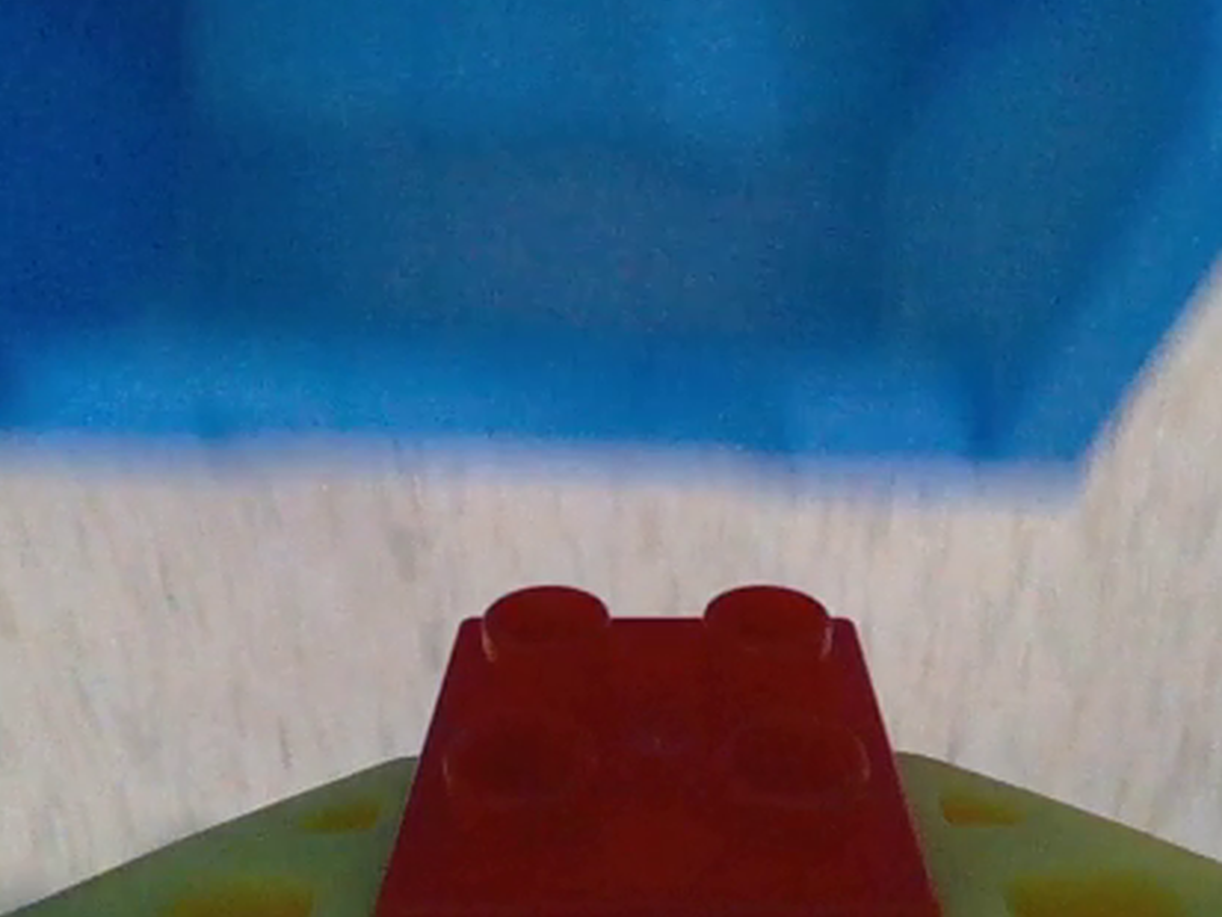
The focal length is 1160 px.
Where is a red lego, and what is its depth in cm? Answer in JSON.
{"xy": [658, 882], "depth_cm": 6.2}
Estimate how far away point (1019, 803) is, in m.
0.080
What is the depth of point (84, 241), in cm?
17.0
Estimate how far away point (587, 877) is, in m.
0.062
